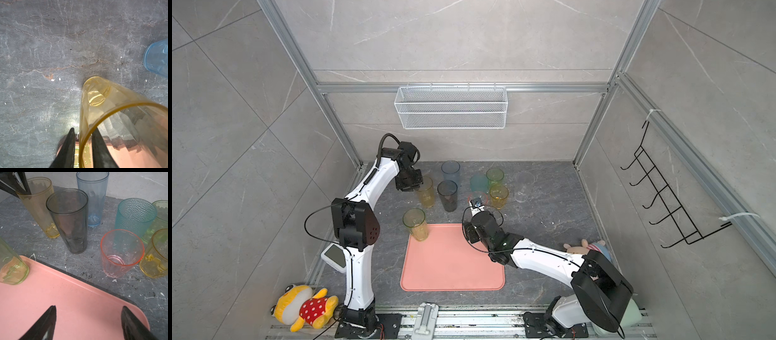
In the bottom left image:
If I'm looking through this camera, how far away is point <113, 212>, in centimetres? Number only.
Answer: 37.2
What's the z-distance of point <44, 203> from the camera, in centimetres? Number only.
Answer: 22.9
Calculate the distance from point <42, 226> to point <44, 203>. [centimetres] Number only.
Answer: 6.8
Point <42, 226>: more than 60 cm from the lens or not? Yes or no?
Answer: no
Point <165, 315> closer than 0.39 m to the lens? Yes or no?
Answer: yes
